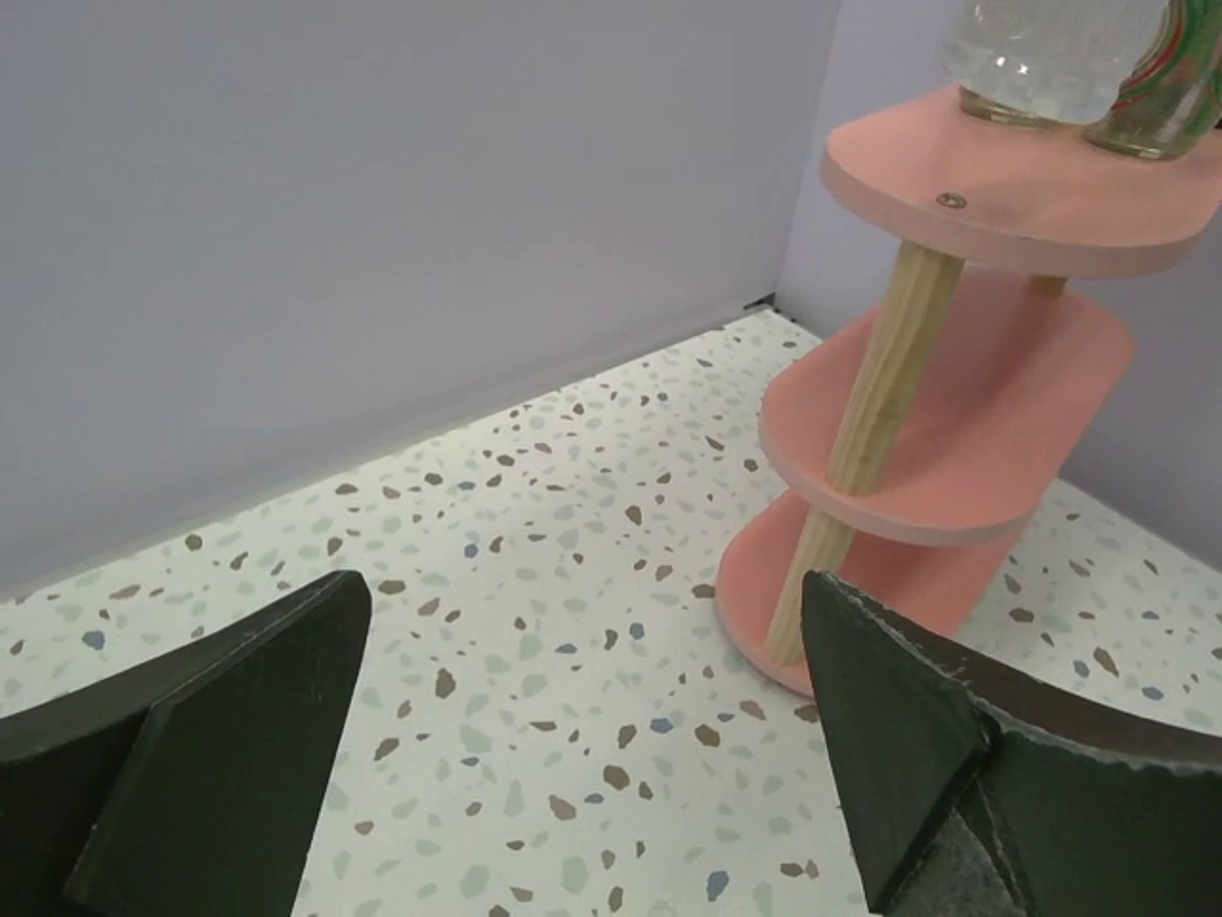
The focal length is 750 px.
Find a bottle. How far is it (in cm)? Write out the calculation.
Pixel: (1045, 58)
Endpoints: (944, 62), (1137, 62)
Size in pixels = 1137 - 944 = 193 px
Physical size ≈ 6.5 cm
Distance = focal length · physical size / size in pixels = 750 · 6.5 / 193 = 25.3 cm
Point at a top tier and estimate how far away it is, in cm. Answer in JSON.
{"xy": [1058, 205], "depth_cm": 33.2}
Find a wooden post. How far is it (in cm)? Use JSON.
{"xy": [909, 316], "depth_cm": 34.9}
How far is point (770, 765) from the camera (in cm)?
50.1
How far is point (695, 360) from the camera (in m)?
0.88
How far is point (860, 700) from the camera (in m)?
0.11
